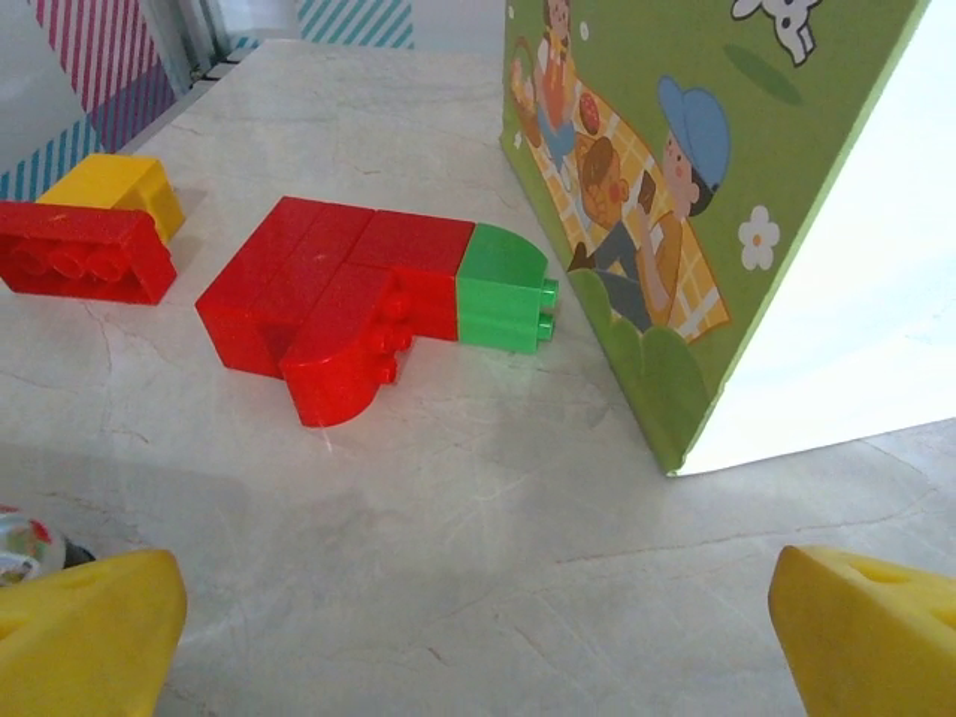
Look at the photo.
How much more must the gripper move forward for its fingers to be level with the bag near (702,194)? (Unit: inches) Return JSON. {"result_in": 3.0}
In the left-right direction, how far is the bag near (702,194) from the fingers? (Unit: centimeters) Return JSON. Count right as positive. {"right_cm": 5.6}
